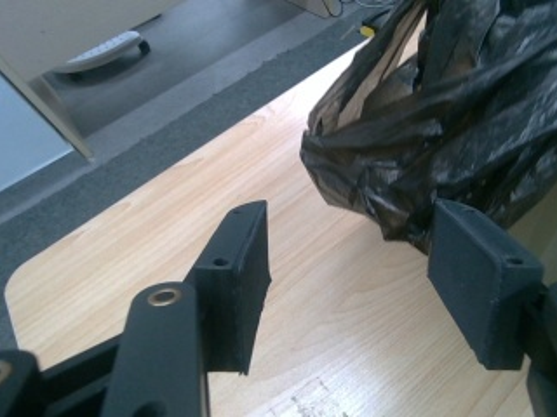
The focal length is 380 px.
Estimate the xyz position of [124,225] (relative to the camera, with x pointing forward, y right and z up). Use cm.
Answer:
(37.7, -14.7, -1.6)

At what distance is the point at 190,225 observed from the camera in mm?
357

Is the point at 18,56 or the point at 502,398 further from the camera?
the point at 18,56

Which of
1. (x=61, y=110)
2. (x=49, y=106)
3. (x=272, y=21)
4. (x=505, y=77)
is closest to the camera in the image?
(x=505, y=77)

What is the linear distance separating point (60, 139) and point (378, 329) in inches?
55.68

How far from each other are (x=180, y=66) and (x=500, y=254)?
1.797 m

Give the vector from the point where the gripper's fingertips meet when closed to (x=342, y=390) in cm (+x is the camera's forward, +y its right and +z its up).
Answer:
(13.1, 2.2, -11.2)

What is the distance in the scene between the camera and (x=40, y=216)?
133.4 centimetres

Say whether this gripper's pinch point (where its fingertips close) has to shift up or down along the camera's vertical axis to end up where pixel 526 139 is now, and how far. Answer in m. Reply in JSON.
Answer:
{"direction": "up", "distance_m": 0.031}

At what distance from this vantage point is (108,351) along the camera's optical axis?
0.064 meters

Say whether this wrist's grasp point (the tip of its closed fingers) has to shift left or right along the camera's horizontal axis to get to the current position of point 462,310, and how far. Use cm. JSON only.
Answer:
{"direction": "right", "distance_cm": 2.2}

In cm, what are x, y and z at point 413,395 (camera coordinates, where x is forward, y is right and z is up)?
(23.1, 8.5, -11.8)

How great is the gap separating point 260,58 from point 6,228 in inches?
43.78

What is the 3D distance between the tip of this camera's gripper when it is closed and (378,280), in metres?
0.183

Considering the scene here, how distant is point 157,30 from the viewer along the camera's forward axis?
6.335ft

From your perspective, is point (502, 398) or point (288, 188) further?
point (288, 188)

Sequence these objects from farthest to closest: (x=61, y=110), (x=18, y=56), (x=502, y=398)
(x=61, y=110) → (x=18, y=56) → (x=502, y=398)

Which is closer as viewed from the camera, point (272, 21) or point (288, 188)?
point (288, 188)

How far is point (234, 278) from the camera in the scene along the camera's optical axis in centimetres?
7.2

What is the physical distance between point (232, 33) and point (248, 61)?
263mm

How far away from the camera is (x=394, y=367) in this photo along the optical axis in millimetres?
243

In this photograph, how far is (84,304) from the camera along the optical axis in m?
0.334

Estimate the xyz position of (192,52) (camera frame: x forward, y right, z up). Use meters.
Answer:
(1.737, -0.383, 0.702)

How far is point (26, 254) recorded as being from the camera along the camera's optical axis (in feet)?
4.085

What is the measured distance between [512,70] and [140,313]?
5.44 inches

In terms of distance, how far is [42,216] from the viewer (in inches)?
52.45

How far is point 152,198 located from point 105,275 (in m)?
0.085
